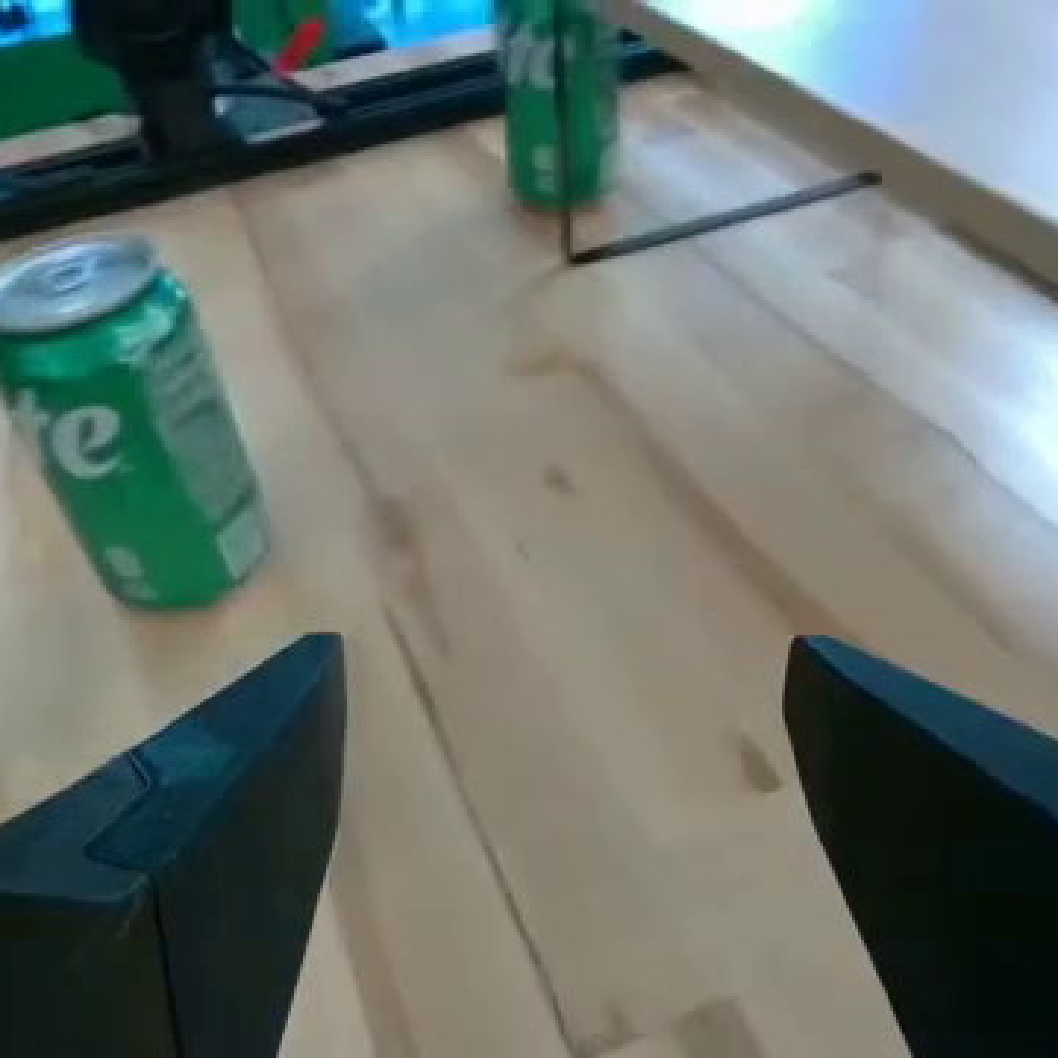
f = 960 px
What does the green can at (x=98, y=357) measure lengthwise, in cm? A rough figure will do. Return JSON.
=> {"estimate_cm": 13}
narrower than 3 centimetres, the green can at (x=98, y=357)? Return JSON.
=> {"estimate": false}
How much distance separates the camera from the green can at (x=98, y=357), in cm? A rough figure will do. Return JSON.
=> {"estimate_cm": 27}
